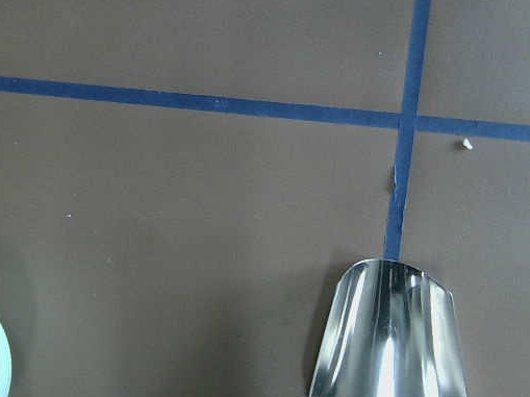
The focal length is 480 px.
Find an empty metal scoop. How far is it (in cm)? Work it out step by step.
Position in the image: (387, 370)
Endpoints: (318, 355), (461, 355)
Apparent size = 461 - 318 = 143 px
True size ≈ 9.0 cm
Depth = focal length * true size / apparent size = 480 * 9.0 / 143 = 30.2 cm
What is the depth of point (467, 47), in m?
0.305
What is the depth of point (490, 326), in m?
0.312
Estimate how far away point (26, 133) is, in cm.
32.4
